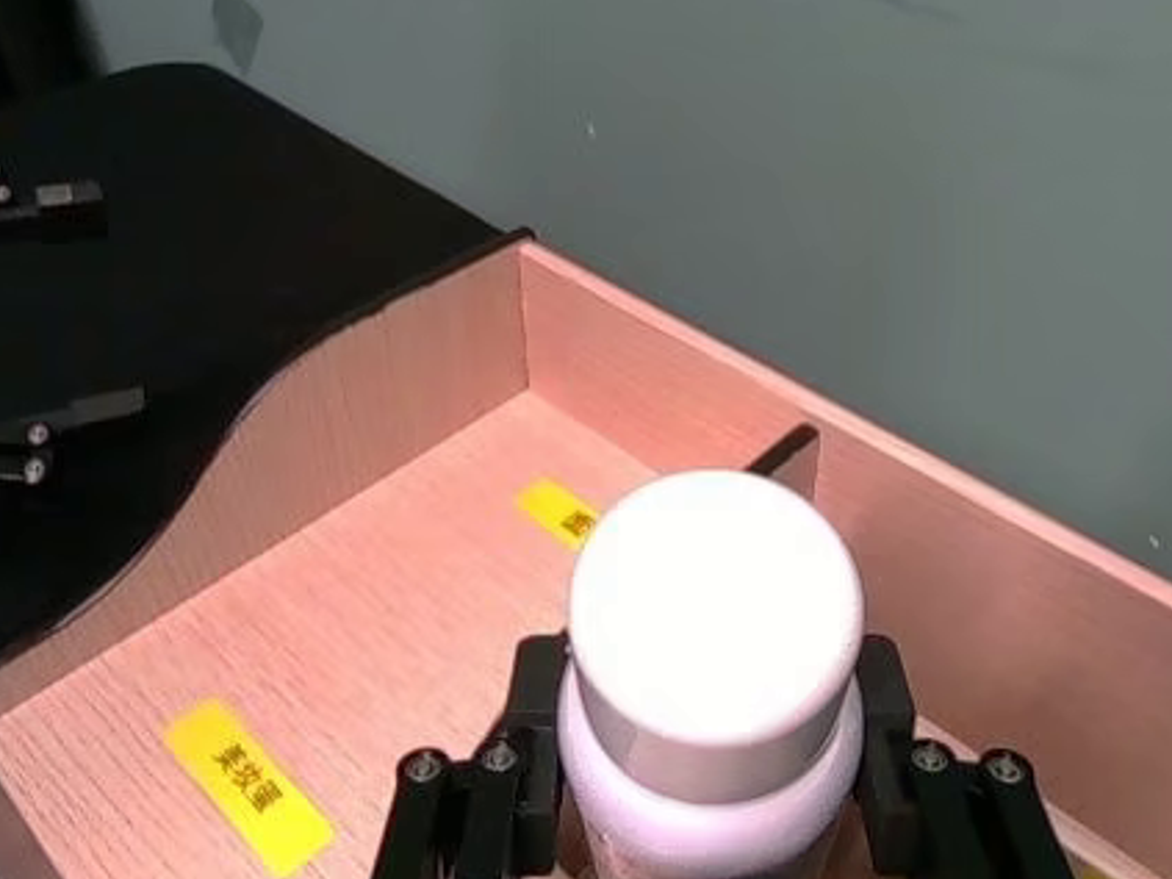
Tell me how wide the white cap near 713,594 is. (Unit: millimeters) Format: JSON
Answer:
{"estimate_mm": 32}
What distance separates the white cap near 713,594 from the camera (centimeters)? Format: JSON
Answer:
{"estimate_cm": 12}
